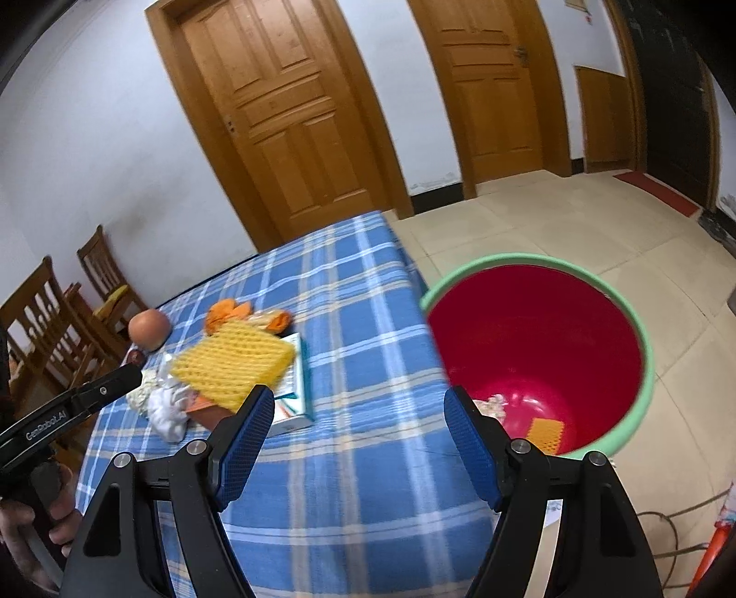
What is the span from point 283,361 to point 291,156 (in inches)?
65.57

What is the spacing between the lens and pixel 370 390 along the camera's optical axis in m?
0.207

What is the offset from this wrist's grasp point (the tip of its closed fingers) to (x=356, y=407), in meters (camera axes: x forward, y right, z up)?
(0.071, -0.005, -0.031)

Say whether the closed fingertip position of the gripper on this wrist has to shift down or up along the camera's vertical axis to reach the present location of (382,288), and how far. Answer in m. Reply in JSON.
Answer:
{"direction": "up", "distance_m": 0.064}

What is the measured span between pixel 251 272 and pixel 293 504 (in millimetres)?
364

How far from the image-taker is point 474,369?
37.9 cm

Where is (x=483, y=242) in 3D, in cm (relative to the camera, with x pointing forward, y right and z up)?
(122.8, 57.1, 34.5)

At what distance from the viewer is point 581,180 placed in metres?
1.406

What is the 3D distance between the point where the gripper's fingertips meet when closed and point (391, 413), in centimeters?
6.9

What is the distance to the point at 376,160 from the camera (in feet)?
5.109

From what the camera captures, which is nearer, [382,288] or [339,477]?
[339,477]

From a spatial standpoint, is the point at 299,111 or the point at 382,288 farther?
the point at 299,111

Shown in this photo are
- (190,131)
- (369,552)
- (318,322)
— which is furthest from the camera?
(190,131)

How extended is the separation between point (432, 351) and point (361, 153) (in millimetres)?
1667

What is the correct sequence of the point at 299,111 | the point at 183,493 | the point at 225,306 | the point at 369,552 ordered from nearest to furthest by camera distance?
the point at 183,493
the point at 369,552
the point at 225,306
the point at 299,111

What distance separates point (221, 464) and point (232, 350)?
0.542 ft

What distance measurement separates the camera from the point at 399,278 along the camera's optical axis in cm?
28.9

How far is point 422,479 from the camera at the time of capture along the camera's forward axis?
0.148 m

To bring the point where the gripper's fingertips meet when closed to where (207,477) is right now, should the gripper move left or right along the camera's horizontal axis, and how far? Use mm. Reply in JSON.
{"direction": "left", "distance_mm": 44}

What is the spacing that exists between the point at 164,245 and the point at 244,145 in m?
0.810

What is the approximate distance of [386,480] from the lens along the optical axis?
0.506 feet

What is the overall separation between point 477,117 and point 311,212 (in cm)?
129.4

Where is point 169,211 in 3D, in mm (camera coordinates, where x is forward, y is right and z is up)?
(1345, -1166, 624)

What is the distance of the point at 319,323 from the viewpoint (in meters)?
0.283

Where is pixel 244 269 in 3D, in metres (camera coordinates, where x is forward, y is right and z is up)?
(0.452, -0.200, 0.078)

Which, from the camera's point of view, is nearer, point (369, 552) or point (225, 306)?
point (369, 552)

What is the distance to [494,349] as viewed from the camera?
0.359 meters
